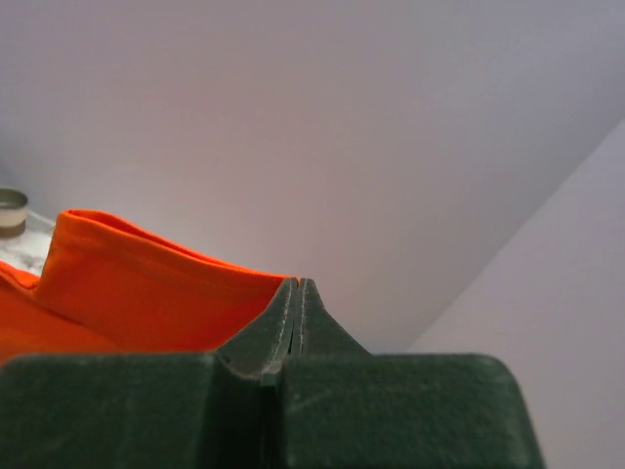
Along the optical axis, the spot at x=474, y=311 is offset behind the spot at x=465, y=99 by 13.0 centimetres.
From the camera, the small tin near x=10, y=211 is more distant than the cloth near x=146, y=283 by 56.3 centimetres.
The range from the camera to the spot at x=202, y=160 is 71.2 centimetres.
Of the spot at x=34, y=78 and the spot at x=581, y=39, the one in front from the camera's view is the spot at x=581, y=39.
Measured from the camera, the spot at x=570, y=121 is 57.8 centimetres away.
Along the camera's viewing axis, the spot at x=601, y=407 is 53.1 centimetres out.
